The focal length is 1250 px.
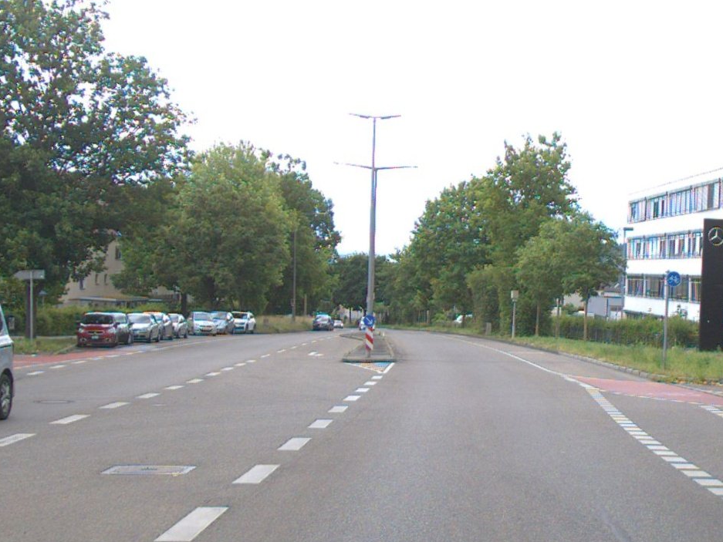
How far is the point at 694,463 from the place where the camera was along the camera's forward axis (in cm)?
1313

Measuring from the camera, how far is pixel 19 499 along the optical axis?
10.5 meters

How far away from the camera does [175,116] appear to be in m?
57.4

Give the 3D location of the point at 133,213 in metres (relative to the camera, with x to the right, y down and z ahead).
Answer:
(-10.34, -2.46, 58.47)

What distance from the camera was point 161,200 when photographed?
196 ft

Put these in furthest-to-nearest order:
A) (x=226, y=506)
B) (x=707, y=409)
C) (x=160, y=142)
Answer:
1. (x=160, y=142)
2. (x=707, y=409)
3. (x=226, y=506)

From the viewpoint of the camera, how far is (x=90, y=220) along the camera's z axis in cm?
5643

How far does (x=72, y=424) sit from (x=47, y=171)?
39832 millimetres

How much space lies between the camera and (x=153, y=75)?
192 feet

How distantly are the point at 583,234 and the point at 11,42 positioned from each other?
26573mm

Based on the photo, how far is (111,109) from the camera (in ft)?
186

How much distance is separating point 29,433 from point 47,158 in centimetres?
3994

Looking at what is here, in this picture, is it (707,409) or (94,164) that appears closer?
(707,409)

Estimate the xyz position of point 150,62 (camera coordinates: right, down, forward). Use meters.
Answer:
(-9.93, -9.46, 60.89)

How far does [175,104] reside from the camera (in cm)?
5967

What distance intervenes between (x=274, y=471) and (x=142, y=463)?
163 cm

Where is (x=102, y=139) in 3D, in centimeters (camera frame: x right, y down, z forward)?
(-1150, -558, 5721)

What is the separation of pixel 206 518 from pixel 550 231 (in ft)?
191

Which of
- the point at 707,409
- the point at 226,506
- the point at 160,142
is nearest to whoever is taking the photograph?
the point at 226,506

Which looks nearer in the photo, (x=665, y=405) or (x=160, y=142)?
(x=665, y=405)

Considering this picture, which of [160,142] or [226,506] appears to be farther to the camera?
[160,142]

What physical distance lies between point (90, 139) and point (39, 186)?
2.99m

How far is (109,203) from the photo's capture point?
58.2 m
